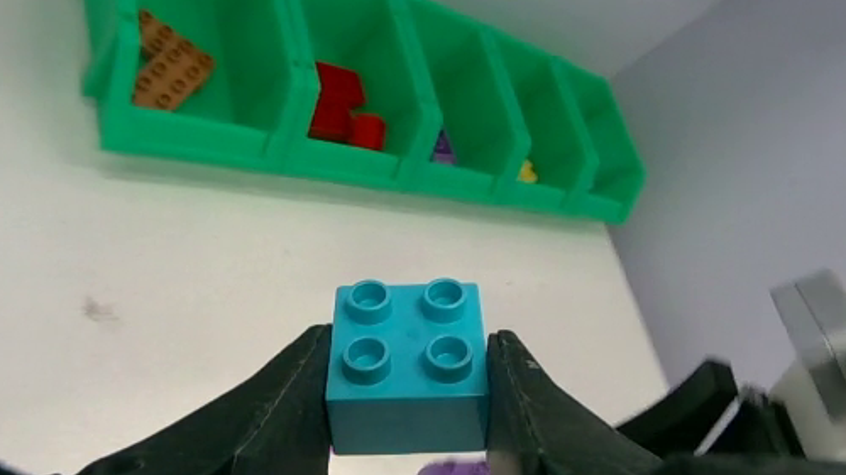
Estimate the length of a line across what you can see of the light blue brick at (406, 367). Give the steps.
Actual size ≈ 3.5 cm
Edges: (405, 287), (408, 452)
Apparent size = √((408 - 405)² + (452 - 287)²) = 165 px
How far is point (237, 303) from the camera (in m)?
0.431
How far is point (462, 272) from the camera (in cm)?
60.2
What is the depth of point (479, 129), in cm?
63.8
